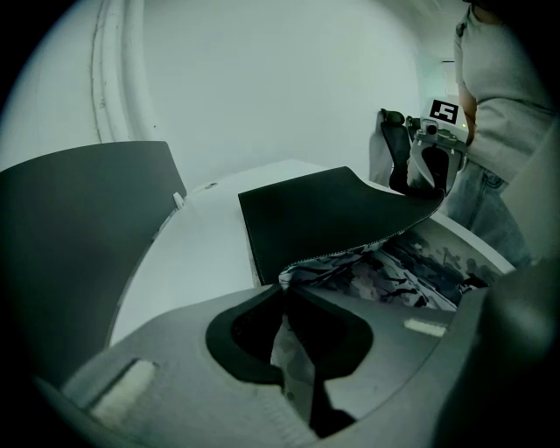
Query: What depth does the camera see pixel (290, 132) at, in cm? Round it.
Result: Relative to the camera, pixel (290, 132) sits at a depth of 76 cm.
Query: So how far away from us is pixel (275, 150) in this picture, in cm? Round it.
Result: Pixel (275, 150) is at a depth of 78 cm.
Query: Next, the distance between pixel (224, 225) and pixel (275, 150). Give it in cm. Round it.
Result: A string stretched from pixel (224, 225) to pixel (275, 150) would measure 70 cm.
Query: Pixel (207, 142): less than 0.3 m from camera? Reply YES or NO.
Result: NO
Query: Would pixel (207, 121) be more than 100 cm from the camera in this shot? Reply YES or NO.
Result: NO
